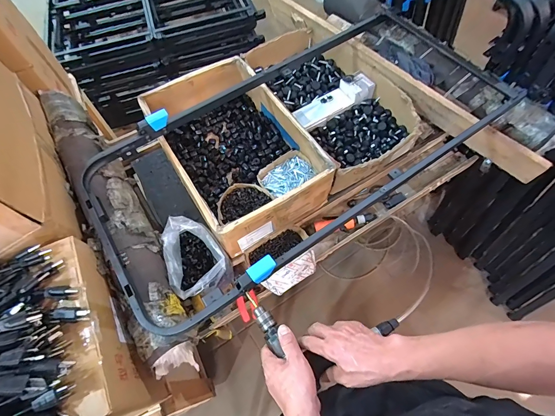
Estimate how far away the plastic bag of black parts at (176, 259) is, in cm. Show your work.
Edge pixels: (170, 216), (200, 293)
Real size ≈ 20.7 cm
Size in pixels = √((200 - 170)² + (293 - 216)²) = 83 px
Focal length ≈ 310 px
Distance from the camera = focal length × real size / size in pixels = 310 × 20.7 / 83 = 77.3 cm
